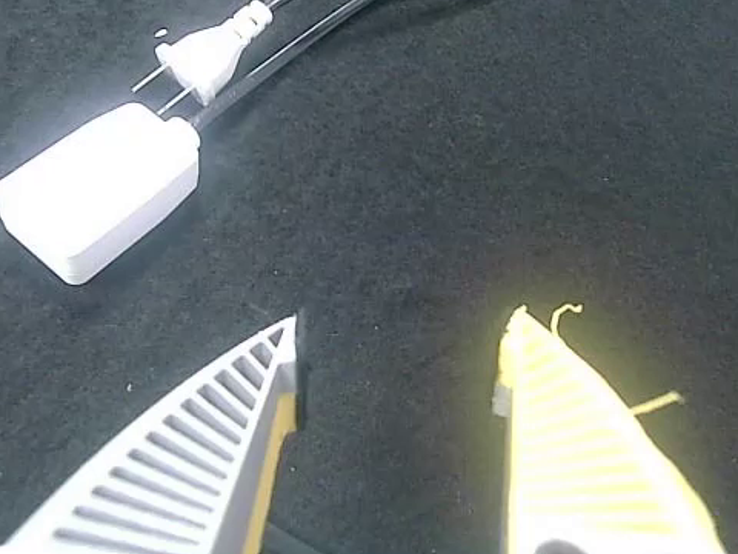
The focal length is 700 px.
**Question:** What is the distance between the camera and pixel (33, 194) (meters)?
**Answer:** 0.185 meters.

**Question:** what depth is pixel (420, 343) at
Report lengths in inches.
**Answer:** Depth: 8.3 inches.

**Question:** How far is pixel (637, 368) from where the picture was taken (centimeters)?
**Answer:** Somewhere near 22.4 centimeters.

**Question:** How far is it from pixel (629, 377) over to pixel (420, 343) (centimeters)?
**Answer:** Around 6.8 centimeters.

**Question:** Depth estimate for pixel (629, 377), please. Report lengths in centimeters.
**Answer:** It's roughly 22.2 centimeters from the lens.

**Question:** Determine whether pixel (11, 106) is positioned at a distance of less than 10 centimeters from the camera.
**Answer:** no

